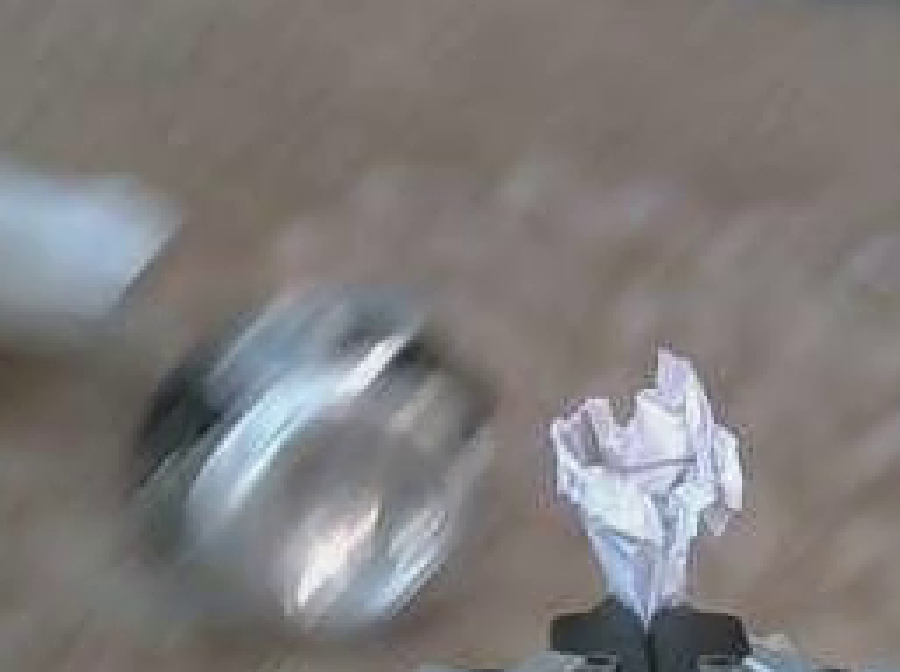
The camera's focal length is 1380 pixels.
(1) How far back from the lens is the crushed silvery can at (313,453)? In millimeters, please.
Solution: 303 mm.
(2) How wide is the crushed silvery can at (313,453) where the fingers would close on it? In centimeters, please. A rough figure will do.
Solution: 8 cm.
